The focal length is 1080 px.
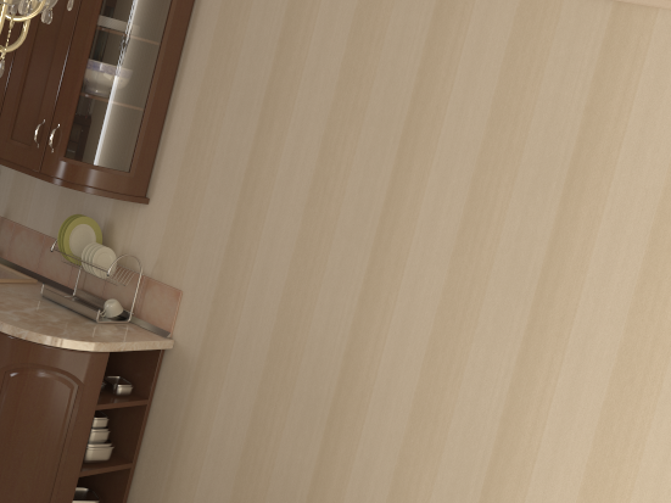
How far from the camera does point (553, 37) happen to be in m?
3.33

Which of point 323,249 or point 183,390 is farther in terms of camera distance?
point 183,390

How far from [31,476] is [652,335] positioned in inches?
86.3

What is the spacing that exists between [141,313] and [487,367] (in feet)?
4.95

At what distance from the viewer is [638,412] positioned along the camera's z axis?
3134 millimetres

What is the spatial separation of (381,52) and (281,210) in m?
0.68

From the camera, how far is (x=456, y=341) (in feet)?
11.5

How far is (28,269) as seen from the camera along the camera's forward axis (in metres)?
4.67

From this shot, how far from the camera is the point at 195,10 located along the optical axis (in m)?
4.21

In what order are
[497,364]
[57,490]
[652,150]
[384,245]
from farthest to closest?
[57,490]
[384,245]
[497,364]
[652,150]

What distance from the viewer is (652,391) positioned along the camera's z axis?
3112 mm

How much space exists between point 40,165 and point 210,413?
1.15m

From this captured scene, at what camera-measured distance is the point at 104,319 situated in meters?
4.21

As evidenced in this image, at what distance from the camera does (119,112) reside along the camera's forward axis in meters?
4.15

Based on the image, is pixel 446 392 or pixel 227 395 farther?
pixel 227 395

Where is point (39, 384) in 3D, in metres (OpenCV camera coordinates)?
(-1.02, 0.46, 3.84)

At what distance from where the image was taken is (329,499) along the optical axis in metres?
3.75

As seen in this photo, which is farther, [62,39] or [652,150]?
[62,39]

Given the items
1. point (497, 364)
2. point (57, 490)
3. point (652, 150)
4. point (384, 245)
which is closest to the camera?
point (652, 150)

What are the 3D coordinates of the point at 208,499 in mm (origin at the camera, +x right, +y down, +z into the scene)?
(-460, 908, 4058)

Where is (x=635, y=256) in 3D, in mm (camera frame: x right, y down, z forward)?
(888, 15, 3156)

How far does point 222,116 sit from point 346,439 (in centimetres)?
130

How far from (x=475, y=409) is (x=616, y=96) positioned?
42.4 inches
